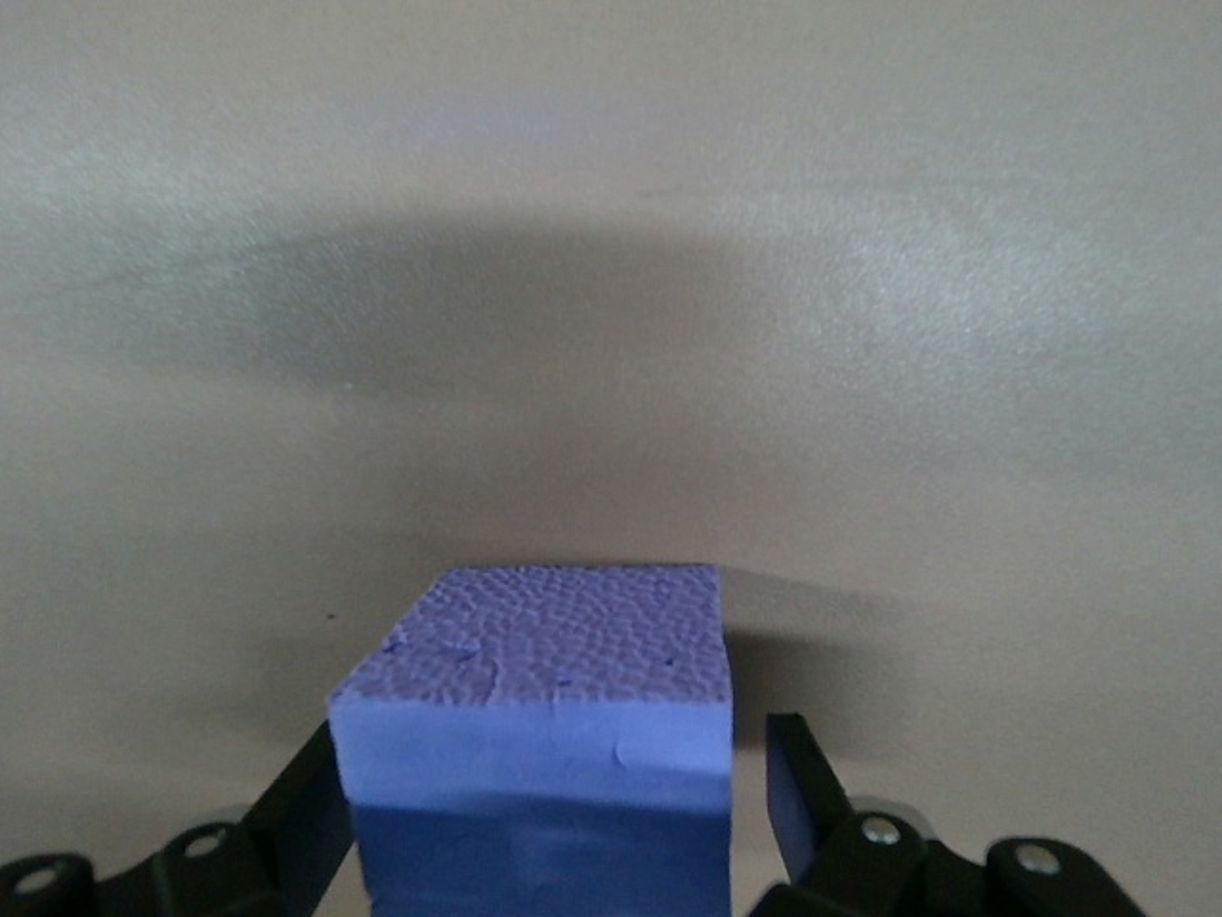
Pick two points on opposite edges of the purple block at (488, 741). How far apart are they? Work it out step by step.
Physical size: about 5.8 cm
Opposite edges: (337, 741), (730, 741)
Size in pixels = 730 - 337 = 393 px
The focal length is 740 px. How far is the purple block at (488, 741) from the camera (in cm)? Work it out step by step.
Depth = focal length * physical size / size in pixels = 740 * 5.8 / 393 = 10.9 cm
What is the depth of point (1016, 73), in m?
0.134
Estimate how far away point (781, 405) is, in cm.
15.0
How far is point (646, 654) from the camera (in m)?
0.120
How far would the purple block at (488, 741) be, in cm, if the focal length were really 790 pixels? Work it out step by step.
Depth = focal length * physical size / size in pixels = 790 * 5.8 / 393 = 11.7 cm
